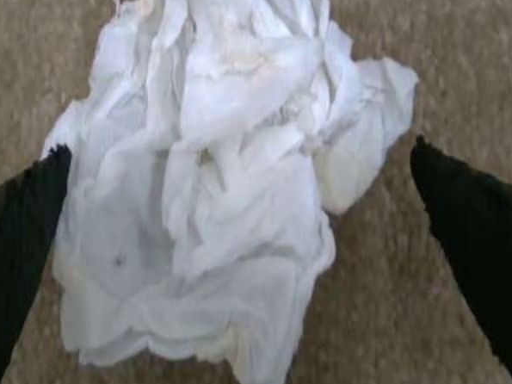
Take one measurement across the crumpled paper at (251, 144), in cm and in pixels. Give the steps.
Real size ≈ 9.3 cm
Edges: (56, 120), (383, 161)
Size in the image = sqrt((383 - 56)^2 + (161 - 120)^2) = 330 px
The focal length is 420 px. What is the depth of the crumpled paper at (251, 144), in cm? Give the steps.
Depth = focal length * real size / size in the image = 420 * 9.3 / 330 = 11.8 cm
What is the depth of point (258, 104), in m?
0.111
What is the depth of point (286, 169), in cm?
10.9
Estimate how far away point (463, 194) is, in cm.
9.9
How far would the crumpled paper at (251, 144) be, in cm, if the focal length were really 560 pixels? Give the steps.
Depth = focal length * real size / size in the image = 560 * 9.3 / 330 = 15.8 cm
